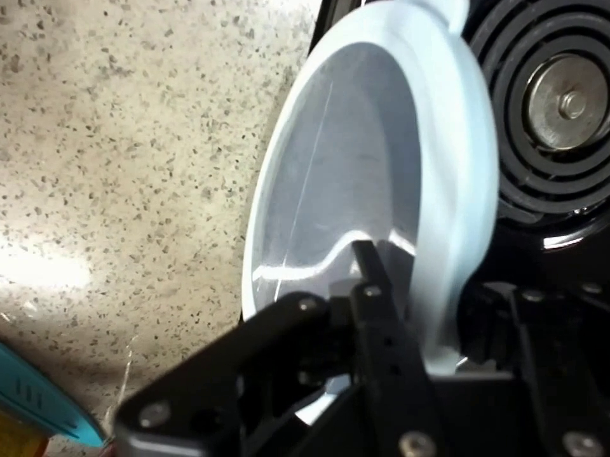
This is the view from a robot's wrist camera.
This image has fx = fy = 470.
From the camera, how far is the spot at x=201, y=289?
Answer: Around 309 mm.
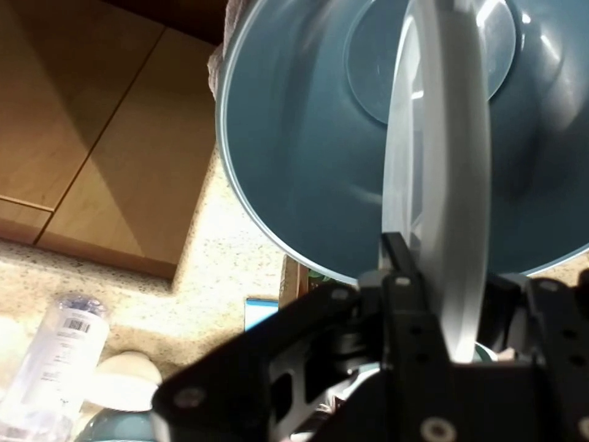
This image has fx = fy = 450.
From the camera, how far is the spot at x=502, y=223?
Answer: Around 376 mm.
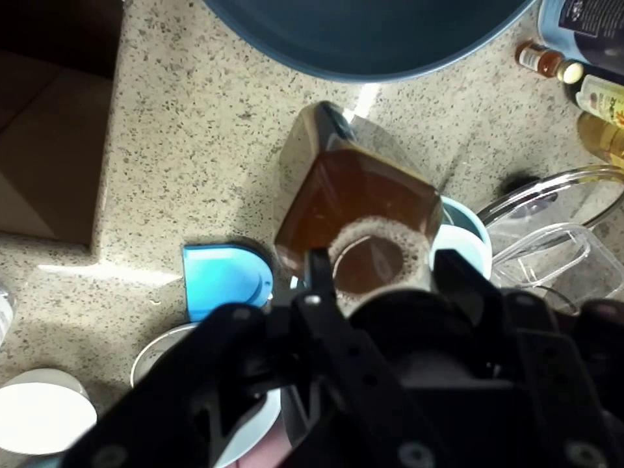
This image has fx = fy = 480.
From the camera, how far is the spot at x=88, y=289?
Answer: Around 538 mm.
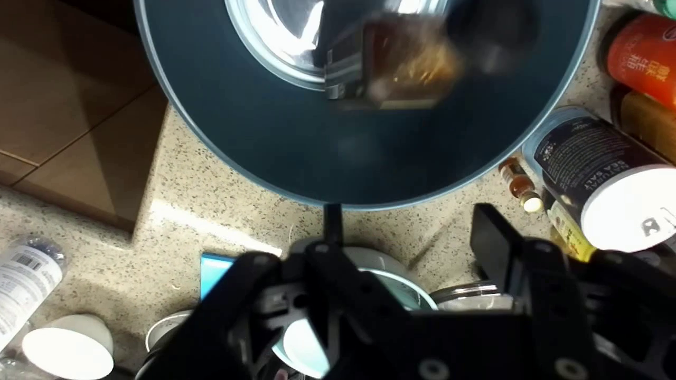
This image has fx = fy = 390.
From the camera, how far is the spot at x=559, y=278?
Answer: Around 101 mm.
